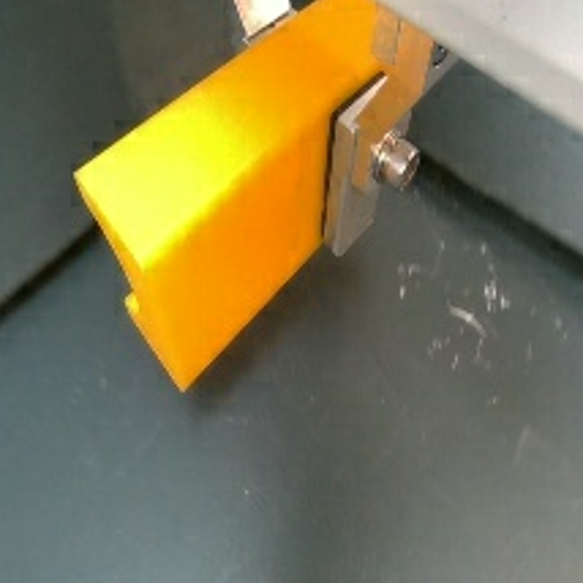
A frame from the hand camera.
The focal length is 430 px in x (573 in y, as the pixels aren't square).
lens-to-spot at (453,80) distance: 184 mm
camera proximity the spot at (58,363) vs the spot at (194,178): The spot at (194,178)
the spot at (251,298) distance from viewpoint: 135 mm
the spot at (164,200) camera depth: 99 mm
